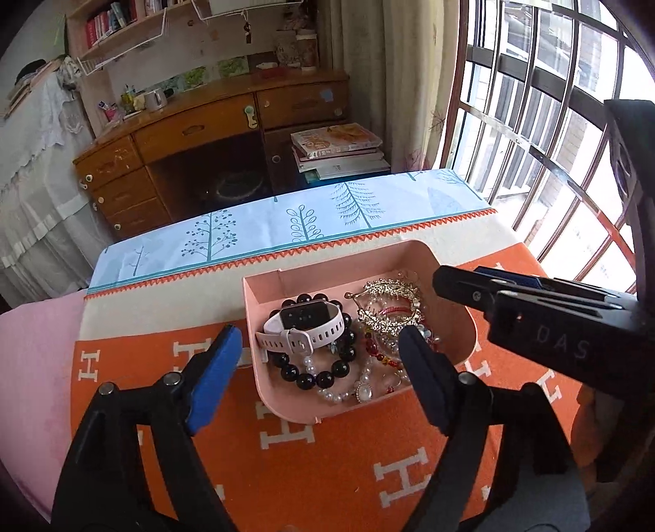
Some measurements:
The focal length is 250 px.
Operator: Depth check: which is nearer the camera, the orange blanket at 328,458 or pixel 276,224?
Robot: The orange blanket at 328,458 is closest.
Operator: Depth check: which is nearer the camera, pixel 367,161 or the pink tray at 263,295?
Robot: The pink tray at 263,295 is closest.
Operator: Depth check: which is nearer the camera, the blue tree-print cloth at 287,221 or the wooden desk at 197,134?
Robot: The blue tree-print cloth is closest.
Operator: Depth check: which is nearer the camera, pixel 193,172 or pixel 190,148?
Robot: Pixel 190,148 is closest.
